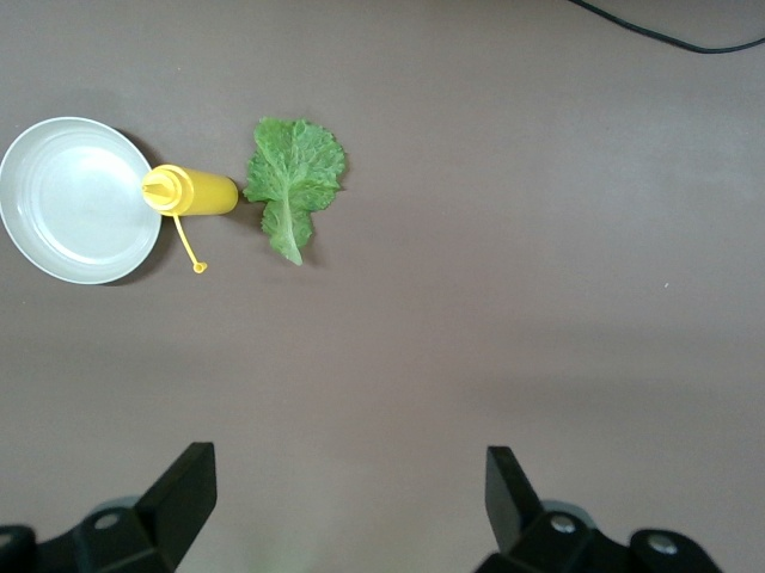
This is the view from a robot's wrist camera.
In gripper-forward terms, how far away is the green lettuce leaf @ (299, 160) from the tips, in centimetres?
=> roughly 40.6 cm
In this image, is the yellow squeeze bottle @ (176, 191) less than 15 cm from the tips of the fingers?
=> no
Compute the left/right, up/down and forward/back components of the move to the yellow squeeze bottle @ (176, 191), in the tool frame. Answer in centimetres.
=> left by 17.9 cm / up by 11.8 cm / forward by 27.7 cm
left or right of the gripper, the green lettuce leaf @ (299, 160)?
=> left
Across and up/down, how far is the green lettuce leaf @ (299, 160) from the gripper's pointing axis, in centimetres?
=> left by 8.7 cm / up by 16.6 cm
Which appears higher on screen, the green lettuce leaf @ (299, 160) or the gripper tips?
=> the green lettuce leaf @ (299, 160)
